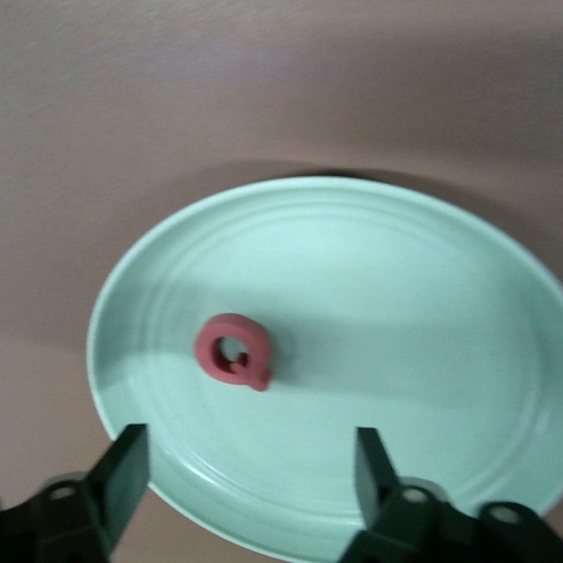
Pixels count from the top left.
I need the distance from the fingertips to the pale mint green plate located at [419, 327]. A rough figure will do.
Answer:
82 mm
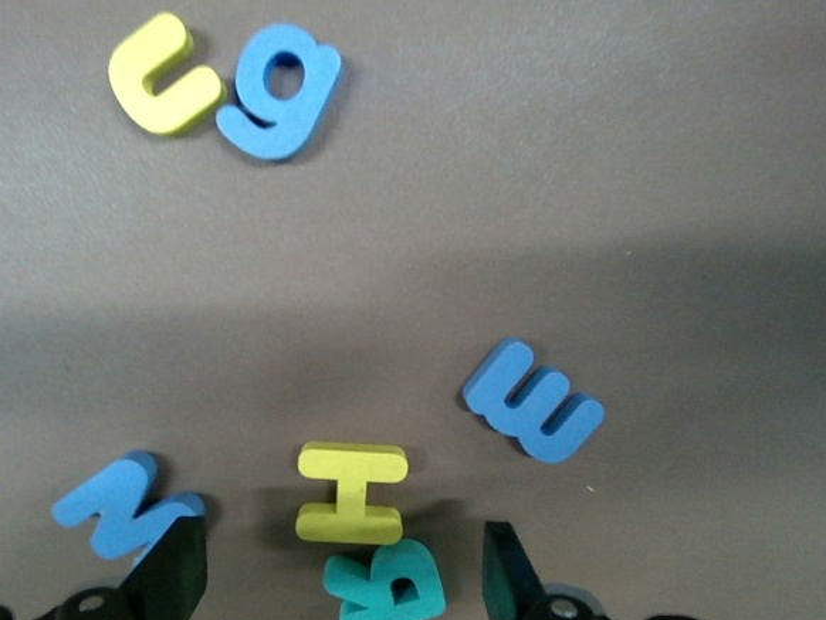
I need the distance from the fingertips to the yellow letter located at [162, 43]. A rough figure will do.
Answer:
146 mm
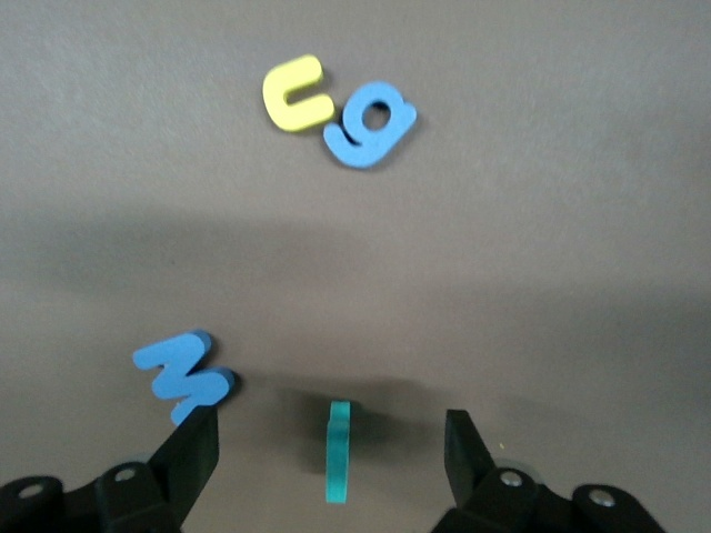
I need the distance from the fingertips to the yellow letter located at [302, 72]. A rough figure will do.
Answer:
135 mm
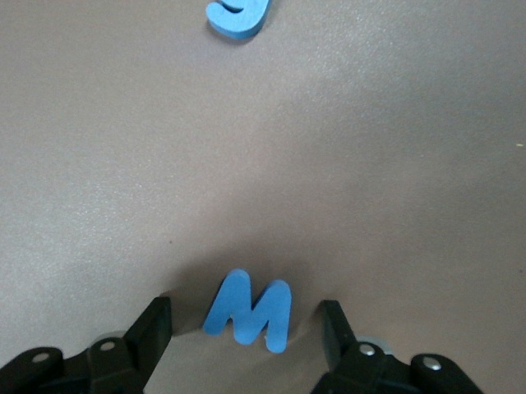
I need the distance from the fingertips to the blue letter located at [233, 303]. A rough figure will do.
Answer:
31 mm
